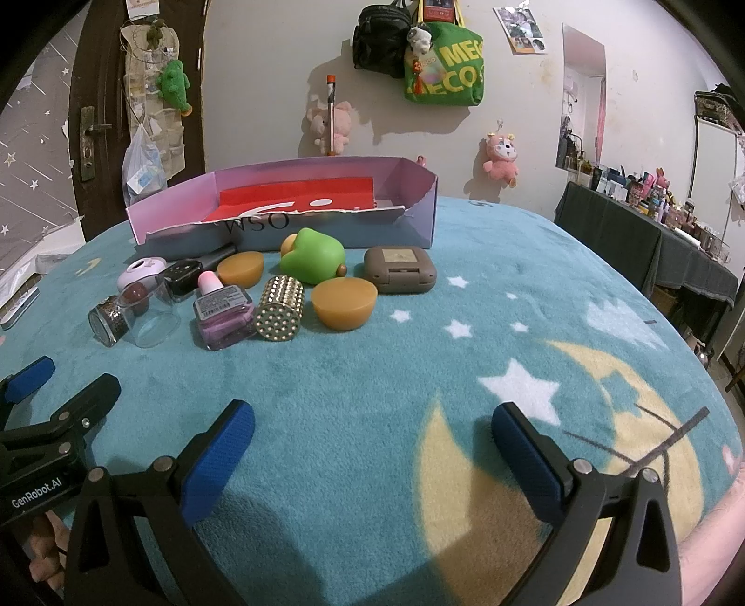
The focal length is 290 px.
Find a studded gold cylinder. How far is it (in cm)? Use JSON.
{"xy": [283, 297], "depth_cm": 14.3}
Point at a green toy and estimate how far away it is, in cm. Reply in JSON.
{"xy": [316, 257], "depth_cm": 18.2}
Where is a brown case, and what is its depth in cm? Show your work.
Location: (391, 268)
Opposite edges: (364, 269), (435, 269)
Span in pixels = 435 - 364 = 71 px
Real span: about 4.7 cm
Depth = focal length * real span / span in pixels = 290 * 4.7 / 71 = 19.2 cm
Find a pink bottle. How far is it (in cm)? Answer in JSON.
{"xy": [223, 310], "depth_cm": 13.8}
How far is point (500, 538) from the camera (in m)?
0.069
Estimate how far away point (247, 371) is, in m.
0.130
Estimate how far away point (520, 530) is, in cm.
7.0
